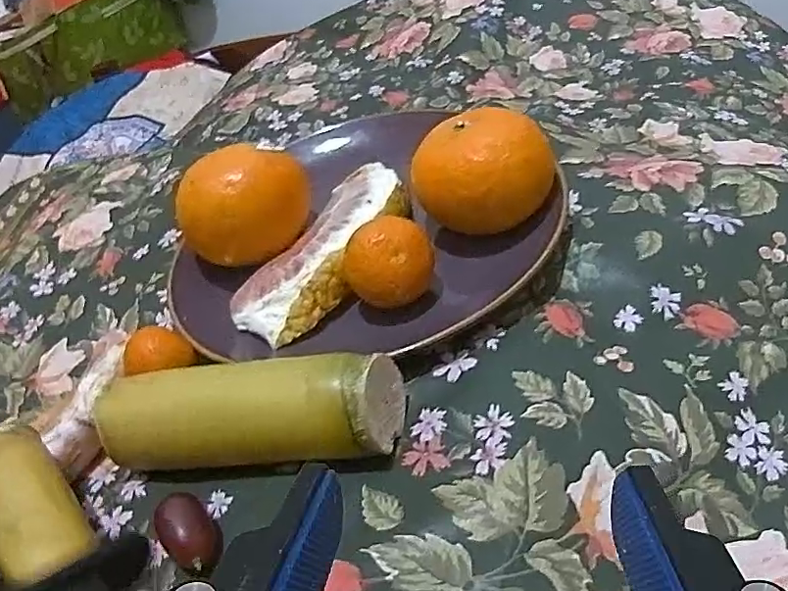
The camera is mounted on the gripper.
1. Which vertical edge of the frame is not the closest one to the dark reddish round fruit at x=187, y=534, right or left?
right
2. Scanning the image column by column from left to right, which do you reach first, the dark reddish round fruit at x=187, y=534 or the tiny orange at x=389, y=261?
the dark reddish round fruit
